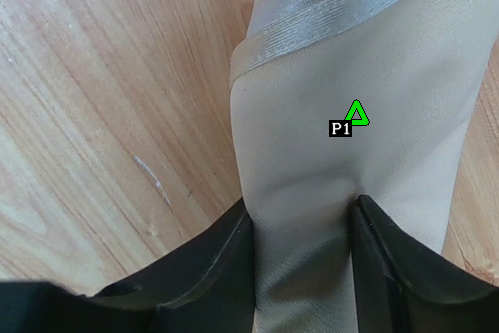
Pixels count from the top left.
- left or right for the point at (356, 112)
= right
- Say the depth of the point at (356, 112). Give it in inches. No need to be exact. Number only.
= 5
